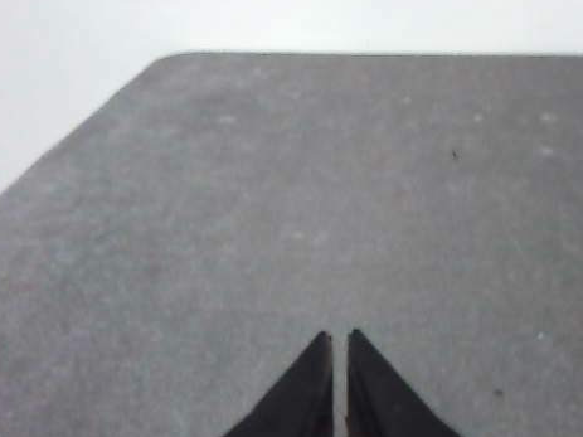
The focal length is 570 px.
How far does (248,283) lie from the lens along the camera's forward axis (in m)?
0.343

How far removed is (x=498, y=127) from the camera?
51.0cm

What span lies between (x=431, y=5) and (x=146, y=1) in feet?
1.131

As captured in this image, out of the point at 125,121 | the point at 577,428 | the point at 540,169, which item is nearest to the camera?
the point at 577,428

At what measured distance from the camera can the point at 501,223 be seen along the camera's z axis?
38.0 cm

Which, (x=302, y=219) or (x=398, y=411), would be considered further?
(x=302, y=219)

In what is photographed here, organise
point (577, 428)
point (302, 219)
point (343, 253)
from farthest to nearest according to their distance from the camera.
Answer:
1. point (302, 219)
2. point (343, 253)
3. point (577, 428)

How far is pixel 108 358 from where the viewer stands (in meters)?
0.299

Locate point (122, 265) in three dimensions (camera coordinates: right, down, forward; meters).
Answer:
(-0.104, 0.029, 0.367)

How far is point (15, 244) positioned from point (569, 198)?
382 millimetres

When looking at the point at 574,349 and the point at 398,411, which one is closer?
the point at 398,411

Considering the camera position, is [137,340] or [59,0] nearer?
[137,340]

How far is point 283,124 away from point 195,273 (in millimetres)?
231

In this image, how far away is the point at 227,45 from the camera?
730 millimetres

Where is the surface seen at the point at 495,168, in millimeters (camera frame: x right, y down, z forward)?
(164, -40, 447)

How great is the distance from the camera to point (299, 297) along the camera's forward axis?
328 millimetres

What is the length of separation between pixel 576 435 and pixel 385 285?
0.127 m

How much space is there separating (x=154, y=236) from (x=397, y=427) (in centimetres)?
32.8

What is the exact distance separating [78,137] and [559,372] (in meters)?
0.443

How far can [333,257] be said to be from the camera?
1.180ft

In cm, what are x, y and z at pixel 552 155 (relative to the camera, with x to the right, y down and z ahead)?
(21.6, -5.2, 45.9)

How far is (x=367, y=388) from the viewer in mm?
95

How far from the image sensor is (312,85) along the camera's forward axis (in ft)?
2.075
